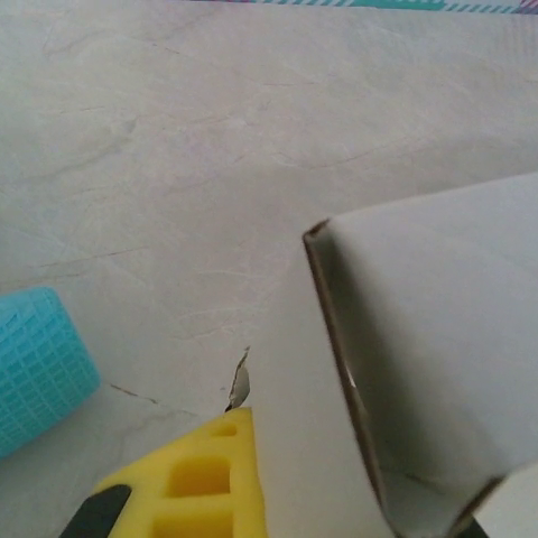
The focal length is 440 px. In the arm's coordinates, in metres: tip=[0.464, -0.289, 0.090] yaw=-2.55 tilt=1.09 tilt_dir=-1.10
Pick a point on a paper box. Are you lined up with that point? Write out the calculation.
Paper box: at (446, 342)
Spot straight below the gripper: (270, 437)
Error right in the image ~ 0.013 m
Error up in the image ~ 0.000 m
Image right, in the arm's axes = (cos(yaw), sin(yaw)) = (cos(-2.55), sin(-2.55)) = (-0.830, -0.558)
Image up, in the arm's axes = (-sin(yaw), cos(yaw)) = (0.558, -0.830)
Move = error right * image right + error up * image up = 0.013 * (-0.830, -0.558) + 0.000 * (0.558, -0.830) = (-0.011, -0.007) m
Goal = tip + move = (0.464, -0.289) + (-0.011, -0.007) = (0.453, -0.296) m
Length of the move = sqrt((-0.011)**2 + (-0.007)**2) = 0.013 m
Lined up (within 0.02 m)? 0.013 < 0.02, so yes
